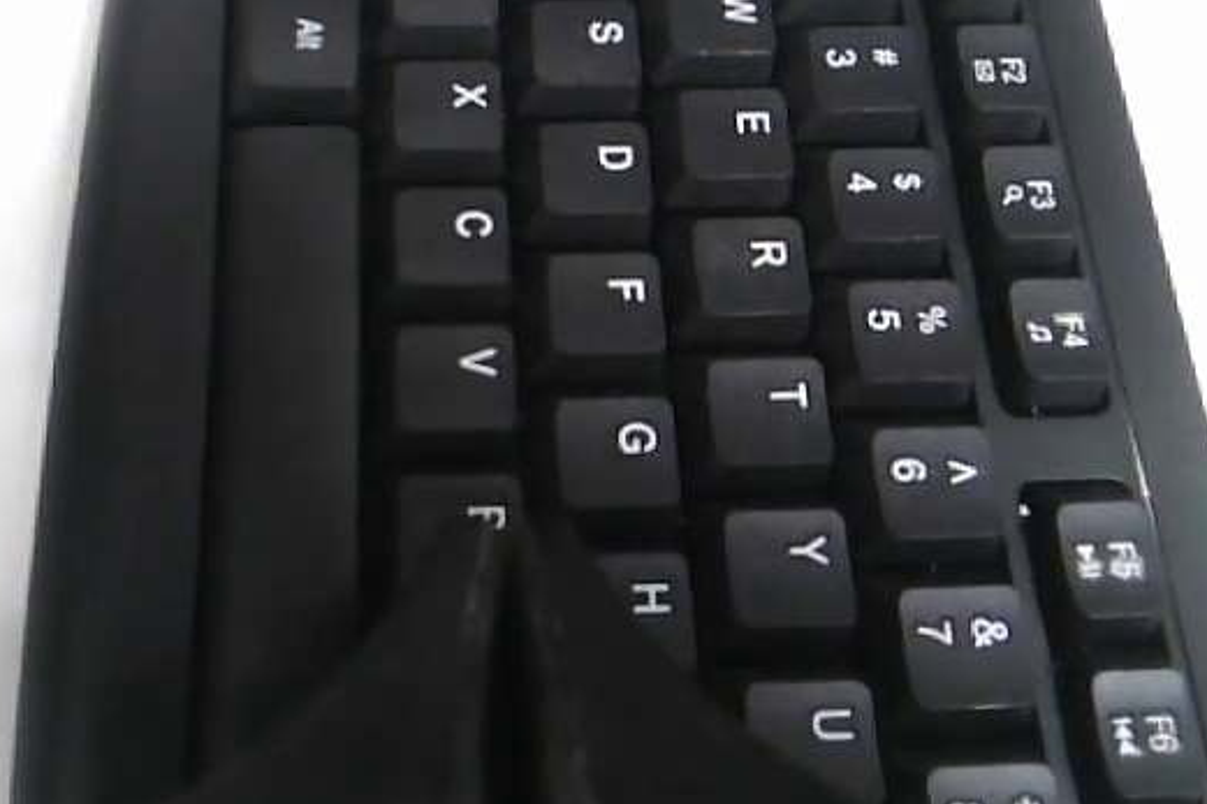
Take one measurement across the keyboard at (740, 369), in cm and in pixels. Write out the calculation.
Actual size ~ 14.5 cm
Opposite edges: (62, 337), (1196, 392)
Apparent size = sqrt((1196 - 62)**2 + (392 - 337)**2) = 1135 px
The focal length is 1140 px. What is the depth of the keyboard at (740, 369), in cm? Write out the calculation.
Distance = focal length * actual size / apparent size = 1140 * 14.5 / 1135 = 14.6 cm
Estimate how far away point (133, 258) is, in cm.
14.7
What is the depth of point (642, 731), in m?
0.074
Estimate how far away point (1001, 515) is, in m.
0.136
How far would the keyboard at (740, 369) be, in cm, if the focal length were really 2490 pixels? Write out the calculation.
Distance = focal length * actual size / apparent size = 2490 * 14.5 / 1135 = 31.8 cm
